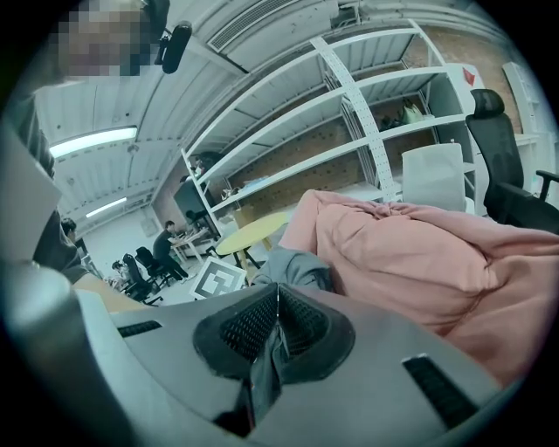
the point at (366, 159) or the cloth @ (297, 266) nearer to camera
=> the cloth @ (297, 266)
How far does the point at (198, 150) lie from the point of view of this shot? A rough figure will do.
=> 5 ft
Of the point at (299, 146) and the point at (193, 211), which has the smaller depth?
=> the point at (299, 146)
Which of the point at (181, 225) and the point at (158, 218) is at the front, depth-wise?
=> the point at (181, 225)
